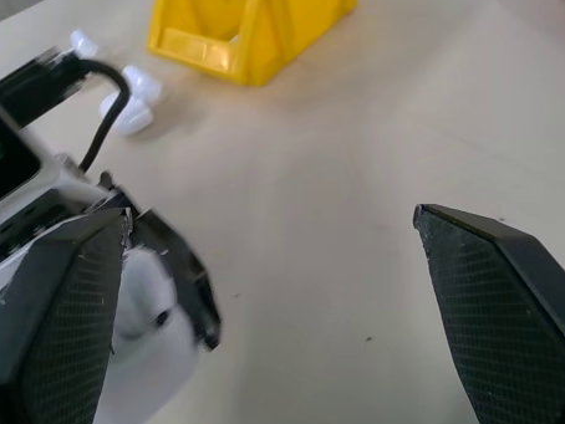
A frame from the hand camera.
Find the real distance, not the image one, between the surface at x=498, y=208 and the surface at x=81, y=405.
(a) 52 cm (b) 5 cm (c) 11 cm (d) 24 cm
Answer: (d) 24 cm
Farther one, the surface at x=539, y=374 or the surface at x=181, y=269?
(a) the surface at x=539, y=374 (b) the surface at x=181, y=269
Answer: (b) the surface at x=181, y=269
Between the surface at x=498, y=208 and the surface at x=81, y=405, which is further from where the shot was taken?
(a) the surface at x=81, y=405 (b) the surface at x=498, y=208
Answer: (b) the surface at x=498, y=208
I want to know how far the surface at x=153, y=317 is from the surface at x=234, y=82.
(a) 58 cm (b) 31 cm (c) 16 cm
Answer: (b) 31 cm
